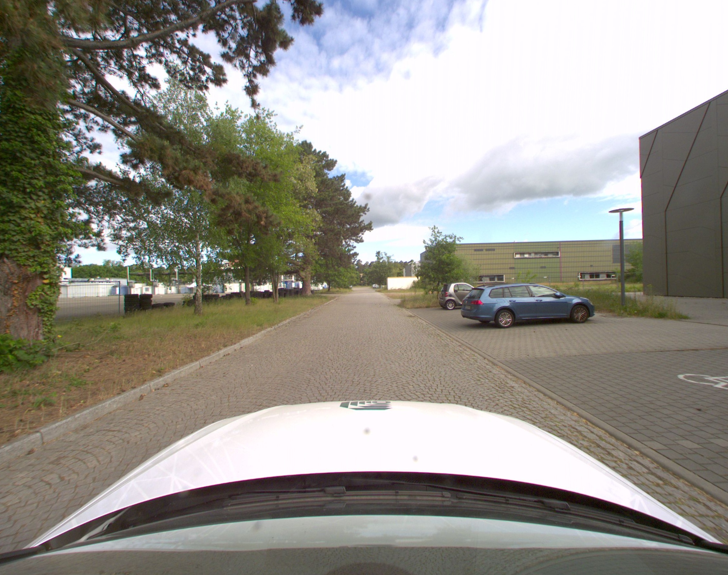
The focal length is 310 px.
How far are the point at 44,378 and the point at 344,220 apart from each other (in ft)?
73.5

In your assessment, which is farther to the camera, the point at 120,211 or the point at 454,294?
the point at 454,294

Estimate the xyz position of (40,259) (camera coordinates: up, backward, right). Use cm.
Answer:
(46, -511, -540)

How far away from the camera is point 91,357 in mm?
5744

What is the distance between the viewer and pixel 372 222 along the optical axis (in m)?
35.4

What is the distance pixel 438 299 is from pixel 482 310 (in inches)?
406

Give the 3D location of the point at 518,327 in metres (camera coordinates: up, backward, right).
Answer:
(-1.32, -10.54, 5.24)

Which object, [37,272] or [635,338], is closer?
[37,272]

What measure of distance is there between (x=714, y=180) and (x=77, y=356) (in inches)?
1008

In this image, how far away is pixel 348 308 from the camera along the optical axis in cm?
2099

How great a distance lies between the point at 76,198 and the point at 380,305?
18.9 m

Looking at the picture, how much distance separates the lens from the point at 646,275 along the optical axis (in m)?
19.5

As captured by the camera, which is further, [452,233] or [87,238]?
[452,233]

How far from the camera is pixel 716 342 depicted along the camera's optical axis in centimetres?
687

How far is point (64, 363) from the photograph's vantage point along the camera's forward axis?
207 inches

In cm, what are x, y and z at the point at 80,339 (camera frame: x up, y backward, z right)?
(-118, -706, -651)

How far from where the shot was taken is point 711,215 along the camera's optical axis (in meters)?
15.7

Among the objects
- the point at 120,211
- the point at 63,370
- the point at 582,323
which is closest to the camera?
the point at 63,370

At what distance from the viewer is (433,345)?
797cm

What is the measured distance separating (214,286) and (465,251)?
62763 millimetres

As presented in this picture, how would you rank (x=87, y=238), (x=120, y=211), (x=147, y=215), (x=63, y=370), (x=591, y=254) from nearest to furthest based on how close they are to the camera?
(x=63, y=370) → (x=87, y=238) → (x=120, y=211) → (x=147, y=215) → (x=591, y=254)

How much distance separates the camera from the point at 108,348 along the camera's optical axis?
21.5 ft

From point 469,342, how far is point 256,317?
7815 mm
